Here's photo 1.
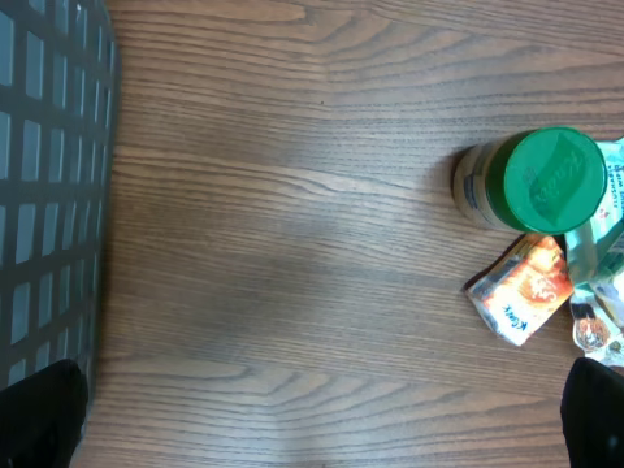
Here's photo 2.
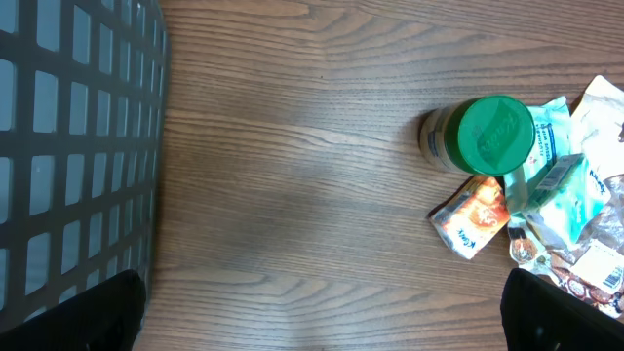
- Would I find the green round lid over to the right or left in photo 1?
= right
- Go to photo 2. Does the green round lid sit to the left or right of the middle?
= right
